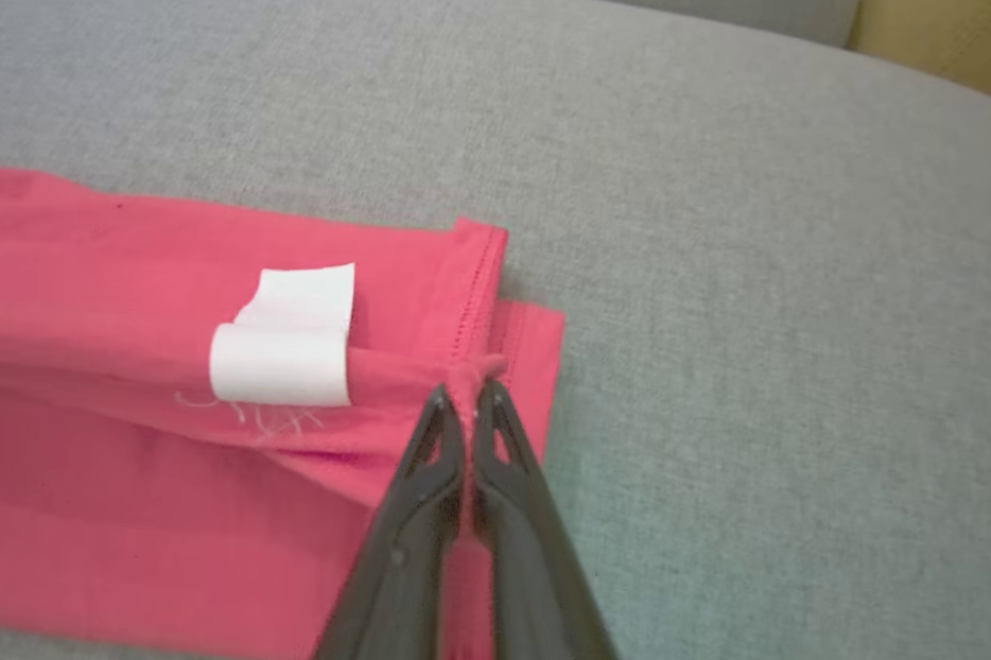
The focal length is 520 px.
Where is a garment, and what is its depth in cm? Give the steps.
Position in the image: (32, 489)
Opposite edges: (115, 640), (175, 200)
Size in pixels = sqrt((175 - 115)**2 + (640 - 200)**2) = 444 px
True size ~ 12.8 cm
Depth = focal length * true size / size in pixels = 520 * 12.8 / 444 = 15.0 cm
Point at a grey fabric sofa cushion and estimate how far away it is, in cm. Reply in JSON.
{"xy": [829, 250], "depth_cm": 19.6}
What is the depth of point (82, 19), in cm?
23.0
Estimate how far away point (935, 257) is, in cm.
20.0
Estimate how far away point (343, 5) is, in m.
0.243
